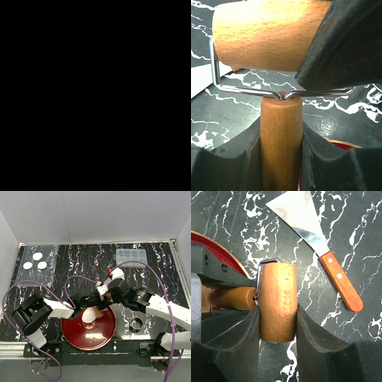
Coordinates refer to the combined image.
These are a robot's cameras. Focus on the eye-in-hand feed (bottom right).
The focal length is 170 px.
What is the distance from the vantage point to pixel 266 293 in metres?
0.129

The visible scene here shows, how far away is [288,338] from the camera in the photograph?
0.412ft

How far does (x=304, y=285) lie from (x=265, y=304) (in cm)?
18.3

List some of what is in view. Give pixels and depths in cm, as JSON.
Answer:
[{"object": "metal scraper", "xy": [299, 215], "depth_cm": 29.8}, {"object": "orange handle", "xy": [341, 284], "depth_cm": 29.6}]

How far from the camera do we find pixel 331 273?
0.295 meters

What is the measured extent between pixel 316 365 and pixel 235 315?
11.4 cm

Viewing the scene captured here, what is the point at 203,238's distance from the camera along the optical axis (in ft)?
0.851

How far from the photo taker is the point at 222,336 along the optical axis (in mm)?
82

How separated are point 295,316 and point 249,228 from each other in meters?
0.213

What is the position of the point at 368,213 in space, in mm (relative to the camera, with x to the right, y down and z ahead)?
(147, -132, 315)

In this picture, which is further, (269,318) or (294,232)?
(294,232)

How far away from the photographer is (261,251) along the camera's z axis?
11.61 inches

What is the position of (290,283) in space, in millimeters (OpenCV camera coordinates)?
(3, -2, 130)

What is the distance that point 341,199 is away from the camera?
30.8cm

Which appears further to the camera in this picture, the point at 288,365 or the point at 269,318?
the point at 288,365

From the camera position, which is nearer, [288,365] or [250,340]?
[250,340]

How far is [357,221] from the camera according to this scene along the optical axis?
313mm

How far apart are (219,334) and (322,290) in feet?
0.678
